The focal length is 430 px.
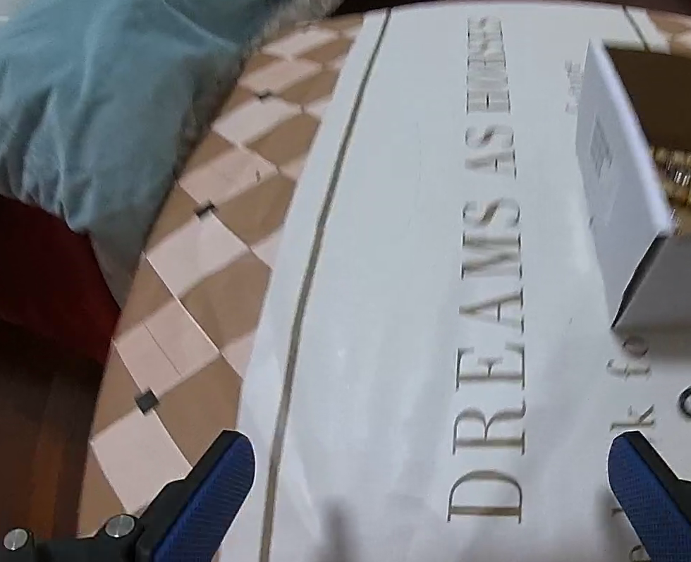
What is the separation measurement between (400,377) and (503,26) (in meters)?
0.305

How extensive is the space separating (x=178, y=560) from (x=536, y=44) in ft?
1.195

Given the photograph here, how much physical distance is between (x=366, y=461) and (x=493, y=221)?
127mm

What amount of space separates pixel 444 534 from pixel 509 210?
0.501 feet

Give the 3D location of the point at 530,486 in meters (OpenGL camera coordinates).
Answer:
(0.066, -0.076, -0.137)

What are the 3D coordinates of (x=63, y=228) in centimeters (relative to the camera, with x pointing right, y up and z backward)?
(-23.6, 4.6, -30.2)

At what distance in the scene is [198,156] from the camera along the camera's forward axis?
0.303 m

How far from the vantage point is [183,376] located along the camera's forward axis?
207mm

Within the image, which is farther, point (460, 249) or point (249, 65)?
point (249, 65)

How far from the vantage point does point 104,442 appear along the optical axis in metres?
0.202

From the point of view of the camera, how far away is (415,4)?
128.5 cm

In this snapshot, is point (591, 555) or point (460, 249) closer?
point (591, 555)

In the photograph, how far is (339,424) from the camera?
17.2 cm

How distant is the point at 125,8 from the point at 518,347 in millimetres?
345

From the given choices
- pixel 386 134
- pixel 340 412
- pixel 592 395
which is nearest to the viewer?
pixel 592 395

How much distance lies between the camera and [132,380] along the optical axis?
0.709 feet

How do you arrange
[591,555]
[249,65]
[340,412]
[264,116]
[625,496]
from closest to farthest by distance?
[625,496] < [591,555] < [340,412] < [264,116] < [249,65]

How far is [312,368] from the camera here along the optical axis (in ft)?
0.619

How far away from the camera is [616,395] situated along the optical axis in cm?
14.2

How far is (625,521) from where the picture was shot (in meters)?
0.117

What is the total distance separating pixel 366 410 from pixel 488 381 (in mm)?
51

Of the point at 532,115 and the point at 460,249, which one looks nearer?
the point at 460,249

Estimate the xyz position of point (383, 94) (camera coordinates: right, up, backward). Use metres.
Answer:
(0.022, 0.129, -0.281)
